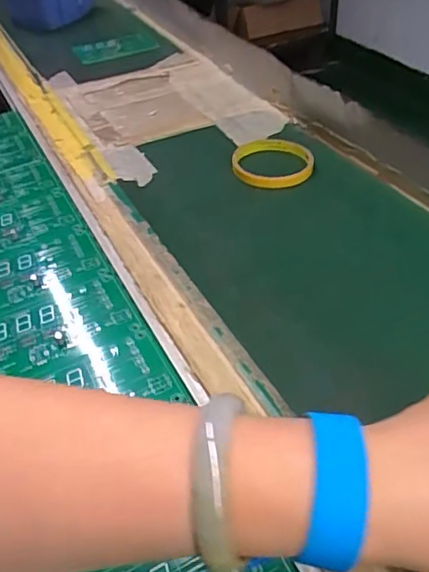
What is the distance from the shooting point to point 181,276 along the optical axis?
16.92 inches

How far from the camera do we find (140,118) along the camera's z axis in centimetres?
67.4

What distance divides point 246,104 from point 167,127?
111 mm

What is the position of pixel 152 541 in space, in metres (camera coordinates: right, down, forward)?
(-0.023, 0.093, 0.190)

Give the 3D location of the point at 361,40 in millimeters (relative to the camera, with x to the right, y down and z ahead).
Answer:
(713, -1185, 2601)

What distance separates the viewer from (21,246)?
1.644ft

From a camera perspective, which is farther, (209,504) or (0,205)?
(0,205)

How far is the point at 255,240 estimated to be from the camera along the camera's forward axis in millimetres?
476

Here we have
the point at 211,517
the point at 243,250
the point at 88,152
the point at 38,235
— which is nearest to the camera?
the point at 211,517

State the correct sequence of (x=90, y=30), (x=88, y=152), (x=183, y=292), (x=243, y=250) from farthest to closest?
(x=90, y=30) > (x=88, y=152) > (x=243, y=250) > (x=183, y=292)

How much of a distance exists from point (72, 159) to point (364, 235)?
1.066ft

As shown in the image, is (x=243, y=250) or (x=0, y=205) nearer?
(x=243, y=250)

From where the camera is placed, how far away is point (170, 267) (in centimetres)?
43.9

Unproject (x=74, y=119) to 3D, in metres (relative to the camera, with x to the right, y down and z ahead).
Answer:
(-0.179, -0.213, 0.691)

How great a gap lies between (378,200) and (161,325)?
0.253 meters

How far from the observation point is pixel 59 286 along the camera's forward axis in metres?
0.447

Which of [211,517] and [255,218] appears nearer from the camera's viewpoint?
[211,517]

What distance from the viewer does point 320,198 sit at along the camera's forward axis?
1.702 ft

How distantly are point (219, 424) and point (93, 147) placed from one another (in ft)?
1.571

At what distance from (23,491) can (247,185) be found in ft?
1.328

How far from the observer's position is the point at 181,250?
0.474 metres

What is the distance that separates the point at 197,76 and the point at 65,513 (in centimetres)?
68.3

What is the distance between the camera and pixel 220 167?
1.857 feet
